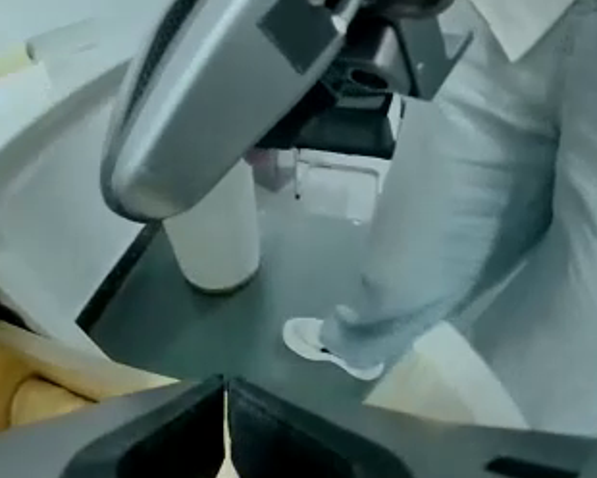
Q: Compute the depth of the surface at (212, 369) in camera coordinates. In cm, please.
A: around 77 centimeters
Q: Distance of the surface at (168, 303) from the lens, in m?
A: around 0.90 meters
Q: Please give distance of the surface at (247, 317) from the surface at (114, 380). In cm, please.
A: around 76 centimeters
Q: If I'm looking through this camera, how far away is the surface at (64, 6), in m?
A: around 0.48 meters
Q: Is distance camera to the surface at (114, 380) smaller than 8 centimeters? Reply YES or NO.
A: NO
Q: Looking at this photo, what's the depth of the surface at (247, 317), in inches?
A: around 35 inches
